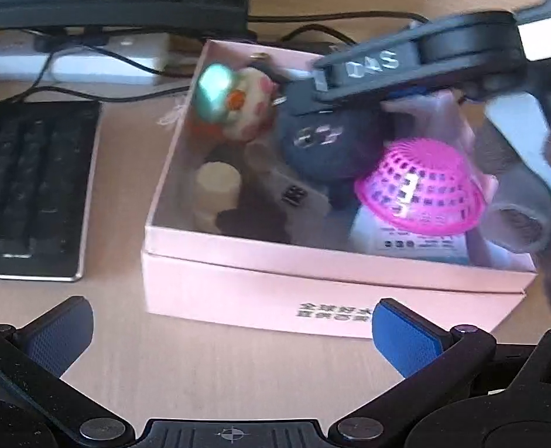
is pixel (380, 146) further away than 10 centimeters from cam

Yes.

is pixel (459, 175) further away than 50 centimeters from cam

No.

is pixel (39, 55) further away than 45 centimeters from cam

No.

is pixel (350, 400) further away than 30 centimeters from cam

No.

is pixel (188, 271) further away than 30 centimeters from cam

No.

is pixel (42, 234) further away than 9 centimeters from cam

Yes.

